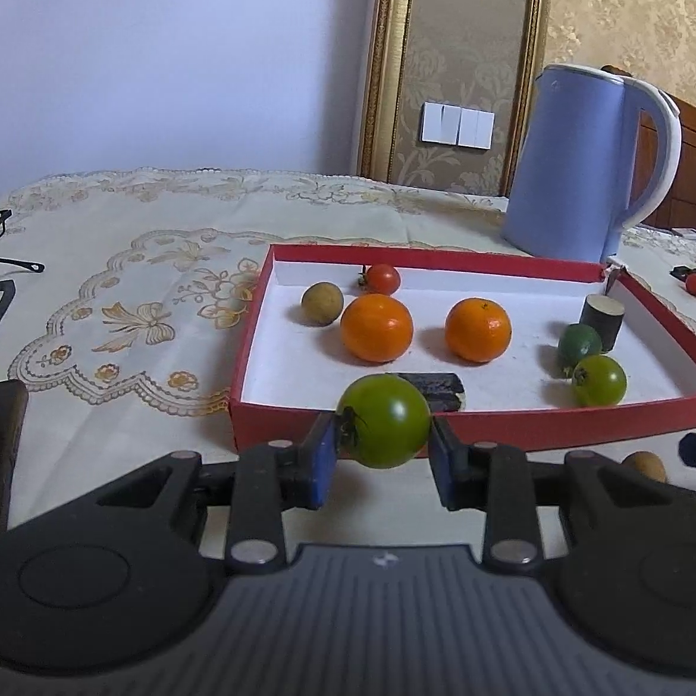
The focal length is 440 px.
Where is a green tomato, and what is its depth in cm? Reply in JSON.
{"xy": [385, 417], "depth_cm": 13.9}
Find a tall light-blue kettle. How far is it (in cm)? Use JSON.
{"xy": [570, 207], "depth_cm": 44.9}
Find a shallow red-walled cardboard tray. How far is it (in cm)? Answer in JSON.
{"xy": [273, 414], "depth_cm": 17.8}
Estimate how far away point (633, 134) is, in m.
0.41
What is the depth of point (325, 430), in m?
0.12
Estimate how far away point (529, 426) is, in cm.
20.0
